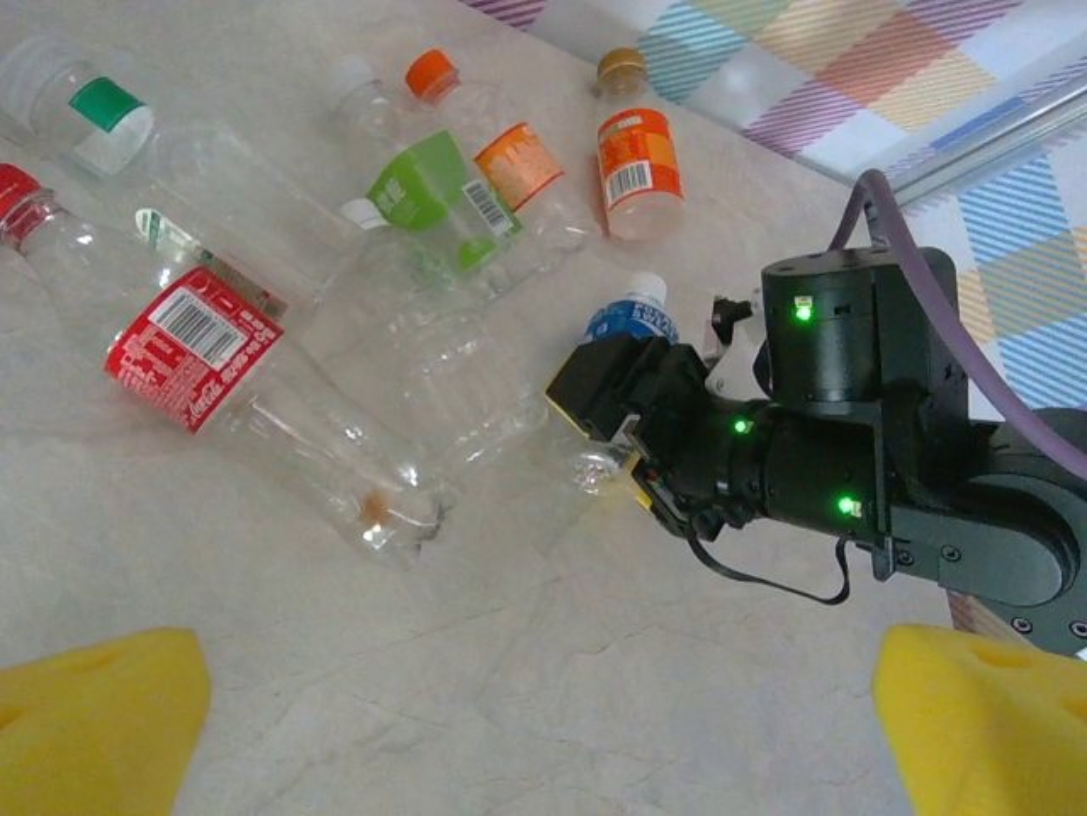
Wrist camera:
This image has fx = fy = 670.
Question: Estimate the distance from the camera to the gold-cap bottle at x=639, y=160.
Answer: About 48.0 cm from the camera.

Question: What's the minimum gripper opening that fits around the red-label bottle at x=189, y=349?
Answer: The red-label bottle at x=189, y=349: about 4.5 cm.

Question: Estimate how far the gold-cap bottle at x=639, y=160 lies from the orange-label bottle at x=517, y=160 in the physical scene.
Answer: Around 11.4 cm, point to point.

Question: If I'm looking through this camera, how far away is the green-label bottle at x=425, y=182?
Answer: I'd say 36.8 cm.

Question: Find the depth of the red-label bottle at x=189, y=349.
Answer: The red-label bottle at x=189, y=349 sits about 27.2 cm away.

